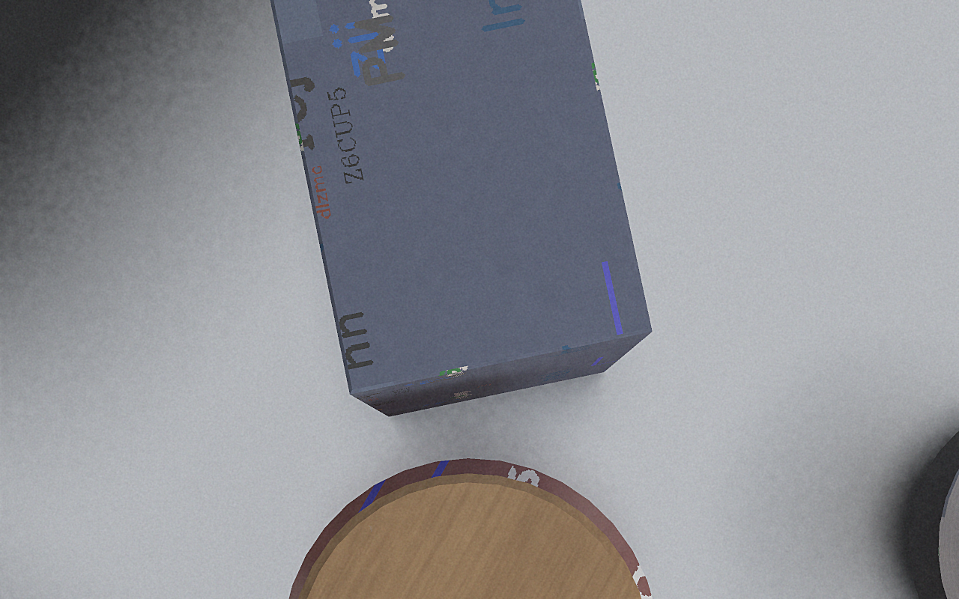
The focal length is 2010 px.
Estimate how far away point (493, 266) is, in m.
0.42
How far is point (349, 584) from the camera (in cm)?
44.6
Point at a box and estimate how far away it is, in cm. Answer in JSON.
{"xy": [461, 195], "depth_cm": 42.7}
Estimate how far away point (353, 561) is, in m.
0.45
